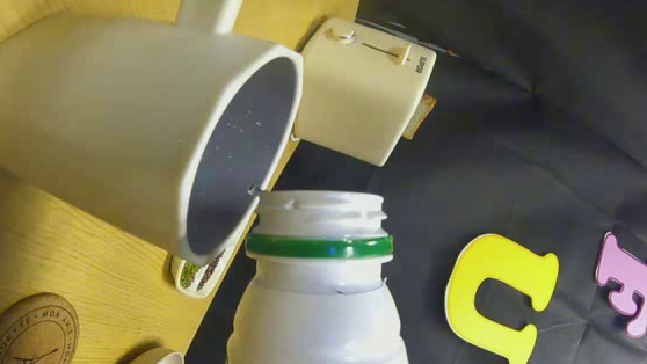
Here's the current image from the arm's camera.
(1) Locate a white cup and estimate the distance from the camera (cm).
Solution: (123, 124), 7.2 cm
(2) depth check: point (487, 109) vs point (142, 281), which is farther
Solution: Point (487, 109).
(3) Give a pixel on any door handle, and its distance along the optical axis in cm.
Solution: No door handle visible.
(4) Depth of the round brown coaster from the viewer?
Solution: ~14.5 cm.
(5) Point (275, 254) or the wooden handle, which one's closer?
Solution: Can't see any wooden handle.
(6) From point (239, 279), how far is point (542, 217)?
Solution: ~68.8 cm.
